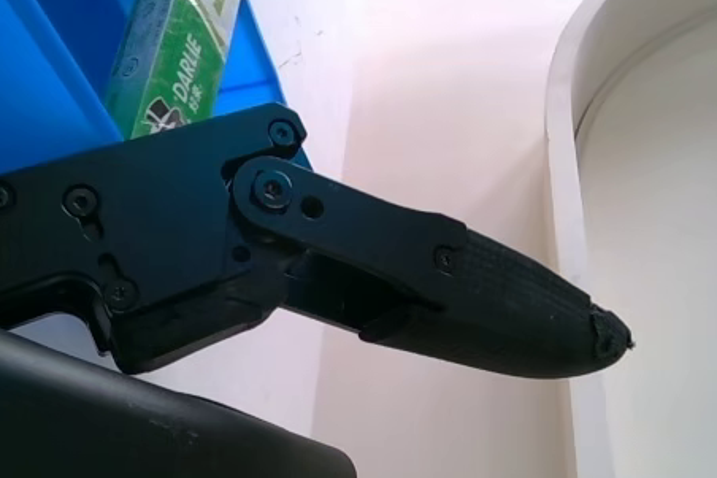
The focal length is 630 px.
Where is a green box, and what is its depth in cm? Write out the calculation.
Position in the image: (168, 64)
Edge pixels: (134, 11), (231, 35)
Span in the image = sqrt((231 - 134)^2 + (35 - 11)^2) = 100 px
Actual span ≈ 4.1 cm
Distance from the camera = focal length * actual span / span in the image = 630 * 4.1 / 100 = 25.8 cm
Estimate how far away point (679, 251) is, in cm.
77.6
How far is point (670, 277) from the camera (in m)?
0.77
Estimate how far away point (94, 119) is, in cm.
21.1
